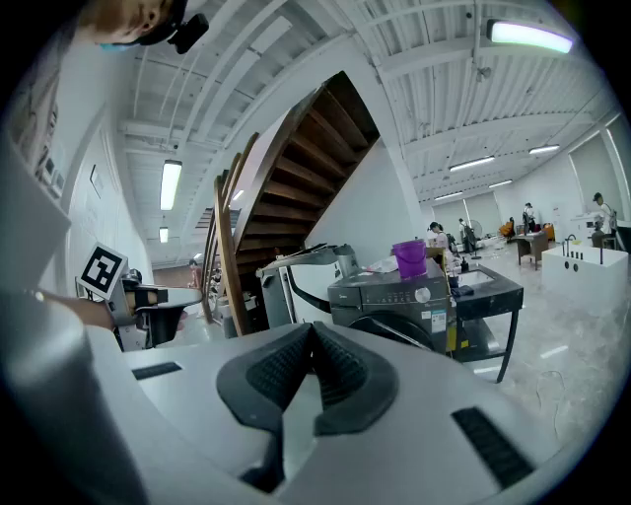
(1) Tell me how far into the scene pixel (352, 254) sits, measured from the camera. Give it in feet. Just the number.
Solution: 6.1
(2) how far away is pixel (373, 261) from the camera in this shot
Give it in feet. Just the number.
Solution: 6.4
(3) Which would the camera see as farther away: pixel (301, 298) or pixel (288, 193)?
Solution: pixel (288, 193)
(4) Please tell me the depth of pixel (352, 297) as seen from the camera. Give it in feet. Just the number.
Solution: 2.4
(5) What distance separates pixel (280, 317) from the camera (feet)? Just the number.
Solution: 3.9
(6) Need depth of pixel (274, 132) from the camera. Give it in feet. Just the number.
Solution: 4.0
(7) Based on this photo, what's the distance between pixel (288, 193) and pixel (280, 317) (feet)? Just the number.
Solution: 4.3
